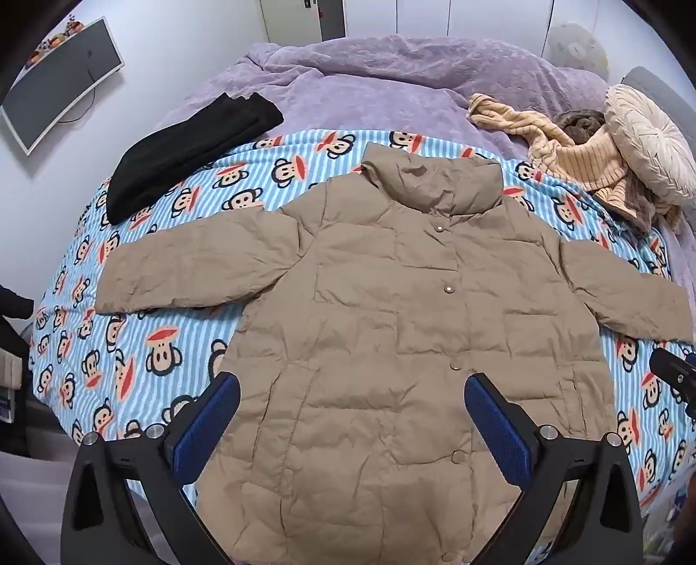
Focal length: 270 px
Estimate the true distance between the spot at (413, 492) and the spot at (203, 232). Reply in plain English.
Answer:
The distance is about 17.7 inches.
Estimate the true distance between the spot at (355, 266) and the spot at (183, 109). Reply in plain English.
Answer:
The distance is about 35.5 inches.
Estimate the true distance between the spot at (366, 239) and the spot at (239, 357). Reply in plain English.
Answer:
The distance is about 8.9 inches.
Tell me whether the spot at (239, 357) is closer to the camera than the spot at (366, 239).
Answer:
yes
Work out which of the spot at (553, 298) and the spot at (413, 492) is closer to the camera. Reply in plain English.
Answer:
The spot at (413, 492).
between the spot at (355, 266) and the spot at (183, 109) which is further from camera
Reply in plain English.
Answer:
The spot at (183, 109) lies farther out.
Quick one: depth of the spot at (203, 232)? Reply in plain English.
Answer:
Estimated at 14.7 inches.
